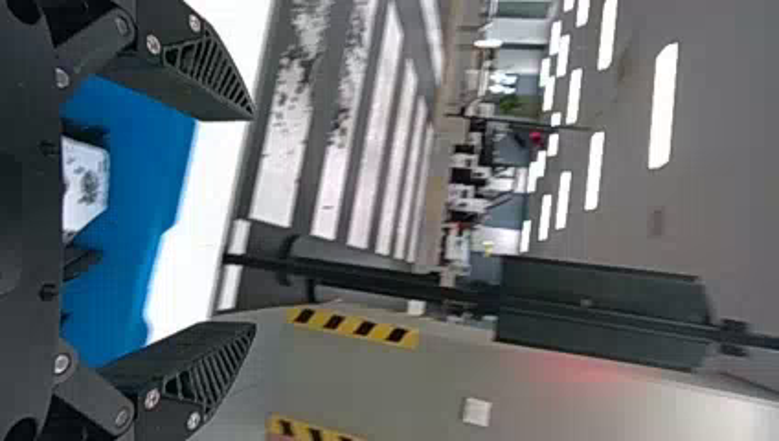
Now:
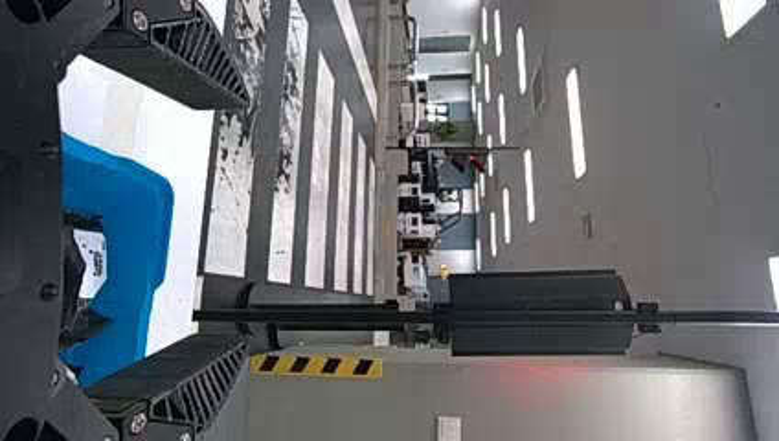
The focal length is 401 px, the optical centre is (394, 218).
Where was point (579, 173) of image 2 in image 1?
[656, 164]
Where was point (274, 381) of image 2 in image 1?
[306, 335]
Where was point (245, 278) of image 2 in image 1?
[289, 229]
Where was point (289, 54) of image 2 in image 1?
[358, 1]
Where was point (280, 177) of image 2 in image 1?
[335, 131]
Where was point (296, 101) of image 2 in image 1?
[360, 53]
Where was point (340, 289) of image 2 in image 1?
[381, 252]
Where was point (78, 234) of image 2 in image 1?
[66, 146]
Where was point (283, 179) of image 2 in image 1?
[339, 133]
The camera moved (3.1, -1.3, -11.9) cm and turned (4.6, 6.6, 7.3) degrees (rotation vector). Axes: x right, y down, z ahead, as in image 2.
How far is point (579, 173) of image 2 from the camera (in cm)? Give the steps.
In image 1: (656, 164)
Lens distortion: small
With the camera's turn undone = (656, 164) rotated by (-4.6, -6.6, -7.3) degrees = (586, 171)
Shift in x = 586 - 579 = 7 px, too small to triangulate
Depth ≈ 413.6 cm
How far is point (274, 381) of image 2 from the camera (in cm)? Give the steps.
In image 1: (306, 335)
Lens distortion: small
With the camera's turn undone = (306, 335) rotated by (-4.6, -6.6, -7.3) degrees = (272, 389)
Shift in y = 389 - 381 = 8 px, too small to triangulate
Depth ≈ 236.7 cm
